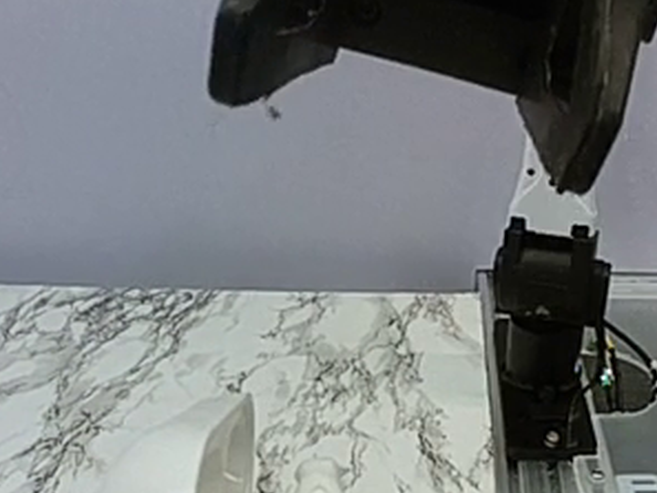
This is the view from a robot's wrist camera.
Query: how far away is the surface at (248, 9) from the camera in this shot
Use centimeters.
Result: About 9.7 cm.
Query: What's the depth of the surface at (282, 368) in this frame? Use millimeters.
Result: 649 mm.
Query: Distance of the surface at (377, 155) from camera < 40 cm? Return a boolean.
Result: False
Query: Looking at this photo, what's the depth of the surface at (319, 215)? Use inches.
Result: About 32.0 in.
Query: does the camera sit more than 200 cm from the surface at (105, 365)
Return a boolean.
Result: False
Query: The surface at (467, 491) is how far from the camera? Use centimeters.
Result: I'd estimate 49.2 cm.
